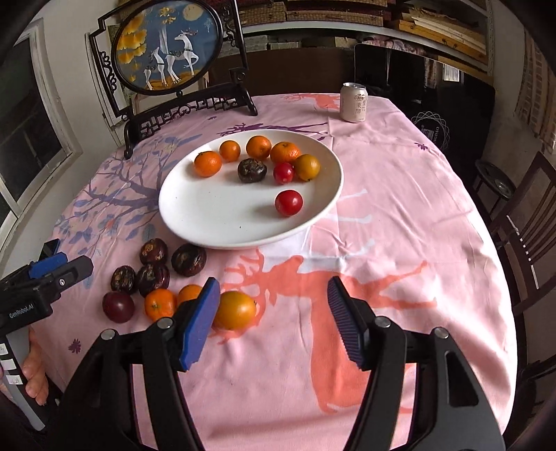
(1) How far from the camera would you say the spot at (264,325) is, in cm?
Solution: Somewhere near 18.2 centimeters.
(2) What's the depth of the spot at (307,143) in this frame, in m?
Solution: The spot at (307,143) sits about 0.324 meters away.
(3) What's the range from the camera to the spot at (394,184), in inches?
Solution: It's roughly 10.9 inches from the lens.
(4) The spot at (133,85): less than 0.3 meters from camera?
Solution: no
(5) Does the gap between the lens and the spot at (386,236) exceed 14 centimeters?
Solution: yes
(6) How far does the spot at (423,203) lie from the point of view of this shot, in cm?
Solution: About 24.6 centimeters from the camera.
